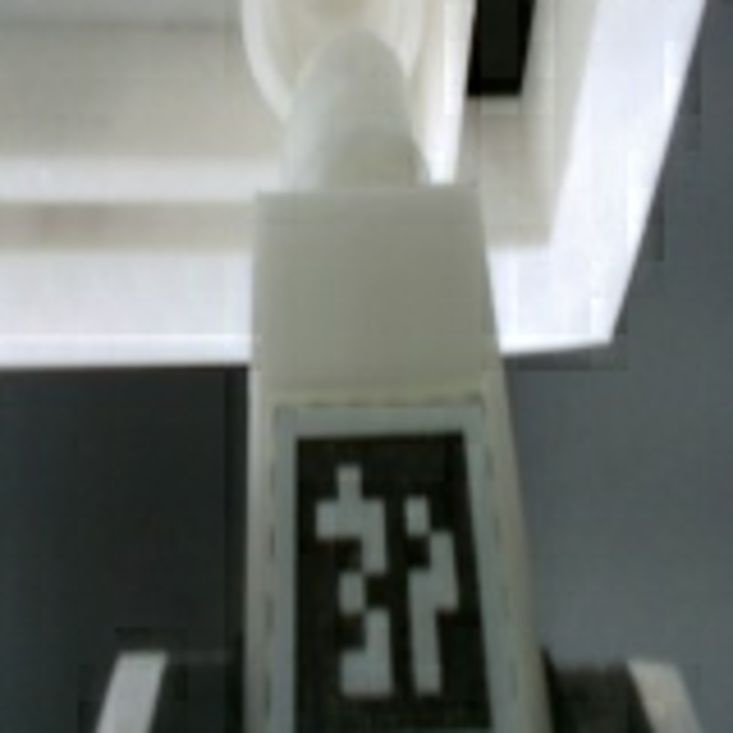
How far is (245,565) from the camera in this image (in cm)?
25.6

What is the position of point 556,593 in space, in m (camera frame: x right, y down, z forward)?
(0.072, 0.048, 0.278)

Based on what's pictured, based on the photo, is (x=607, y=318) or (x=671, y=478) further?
(x=671, y=478)

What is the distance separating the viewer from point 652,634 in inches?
11.66

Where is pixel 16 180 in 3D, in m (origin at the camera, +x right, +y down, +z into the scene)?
(-0.068, -0.020, 0.138)

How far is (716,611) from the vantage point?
291 millimetres

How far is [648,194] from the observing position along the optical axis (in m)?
0.15

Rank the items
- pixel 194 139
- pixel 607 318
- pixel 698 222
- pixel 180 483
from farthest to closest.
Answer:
pixel 180 483
pixel 698 222
pixel 607 318
pixel 194 139

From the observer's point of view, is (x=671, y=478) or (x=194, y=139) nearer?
(x=194, y=139)

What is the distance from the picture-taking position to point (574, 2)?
0.461 feet

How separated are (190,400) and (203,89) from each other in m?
0.08

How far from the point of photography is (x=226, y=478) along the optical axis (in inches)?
9.22

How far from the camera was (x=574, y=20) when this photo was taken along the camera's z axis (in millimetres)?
141

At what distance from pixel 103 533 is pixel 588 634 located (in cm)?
18.6

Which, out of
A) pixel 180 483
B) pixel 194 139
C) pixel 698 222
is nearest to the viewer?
pixel 194 139

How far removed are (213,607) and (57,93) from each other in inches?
5.78

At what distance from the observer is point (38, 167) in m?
0.14

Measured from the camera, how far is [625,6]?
0.435ft

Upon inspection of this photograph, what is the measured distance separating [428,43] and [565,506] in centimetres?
14.7

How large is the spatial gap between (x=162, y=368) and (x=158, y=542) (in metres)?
0.05

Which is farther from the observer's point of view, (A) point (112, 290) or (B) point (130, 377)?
(B) point (130, 377)

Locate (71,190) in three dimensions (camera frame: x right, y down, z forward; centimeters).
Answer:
(-5.8, -1.9, 14.0)
